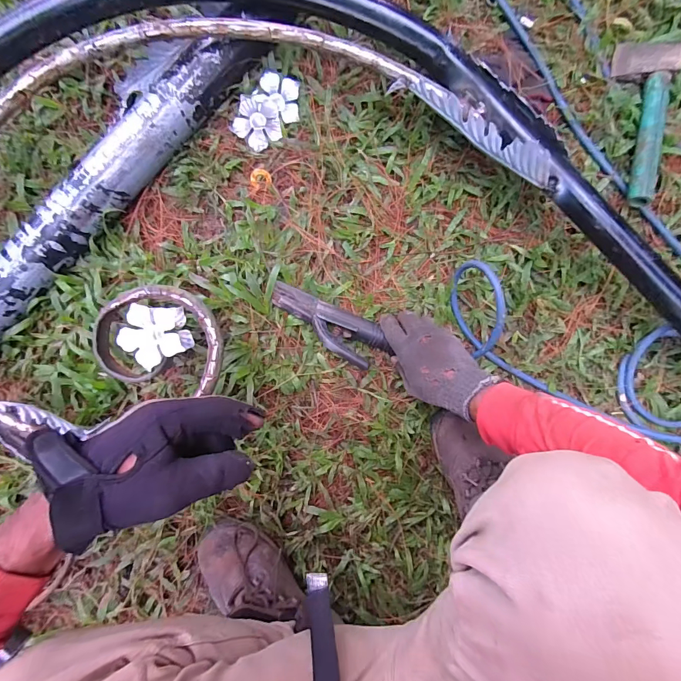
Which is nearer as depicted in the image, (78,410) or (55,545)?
(55,545)

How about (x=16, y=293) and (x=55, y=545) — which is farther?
(x=16, y=293)

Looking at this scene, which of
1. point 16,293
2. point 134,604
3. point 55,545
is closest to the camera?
point 55,545

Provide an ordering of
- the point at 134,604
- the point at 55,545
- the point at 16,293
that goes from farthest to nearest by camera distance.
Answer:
the point at 134,604
the point at 16,293
the point at 55,545

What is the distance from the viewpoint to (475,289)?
60.5cm

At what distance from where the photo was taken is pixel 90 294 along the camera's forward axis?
558 millimetres

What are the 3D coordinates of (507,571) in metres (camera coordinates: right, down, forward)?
(0.090, 0.124, 0.202)

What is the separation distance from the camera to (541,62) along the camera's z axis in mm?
612

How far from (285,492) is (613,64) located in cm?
87.9

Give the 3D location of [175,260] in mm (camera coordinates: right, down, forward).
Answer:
(-257, -125, 587)

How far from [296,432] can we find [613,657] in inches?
18.73

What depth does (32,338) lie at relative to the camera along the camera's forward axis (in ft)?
1.877

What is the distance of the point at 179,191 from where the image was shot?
588mm

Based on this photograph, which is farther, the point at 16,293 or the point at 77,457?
the point at 16,293

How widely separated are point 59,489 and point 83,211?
43.0 cm

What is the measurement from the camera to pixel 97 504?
0.899ft

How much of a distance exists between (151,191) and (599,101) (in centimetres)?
73.2

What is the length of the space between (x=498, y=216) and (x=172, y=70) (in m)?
0.532

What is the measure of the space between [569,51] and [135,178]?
0.724 metres

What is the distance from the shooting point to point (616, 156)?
0.617 m

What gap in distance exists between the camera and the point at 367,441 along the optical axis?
59.9 centimetres

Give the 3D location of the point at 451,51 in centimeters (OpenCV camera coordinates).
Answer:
(14.7, -38.3, 49.9)

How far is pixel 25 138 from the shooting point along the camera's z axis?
0.567m
